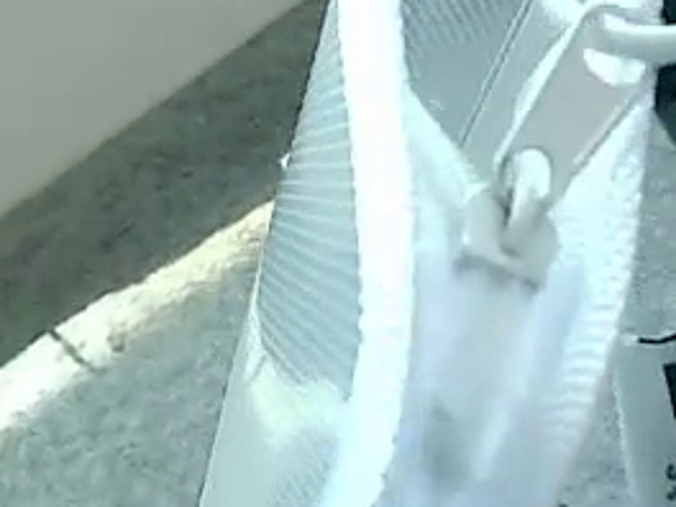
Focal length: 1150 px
1. From this vantage point, how far off is the surface at (x=541, y=413), in cm?
11.9
2. From this vantage point, how far off is the surface at (x=428, y=462), in cm?
11.8
3. From this vantage point, how far off is the surface at (x=480, y=285), in cm?
12.2
4. From this vantage point, how far off is the surface at (x=139, y=272), in cm?
43.9
5. From this vantage point, how far off is the surface at (x=139, y=144), in cm?
51.3
6. From this vantage point, how far off is the surface at (x=508, y=295), in cm?
12.3
7. What is the Euclidean distance between the surface at (x=428, y=462) and the surface at (x=541, y=413), in cm?
1.3
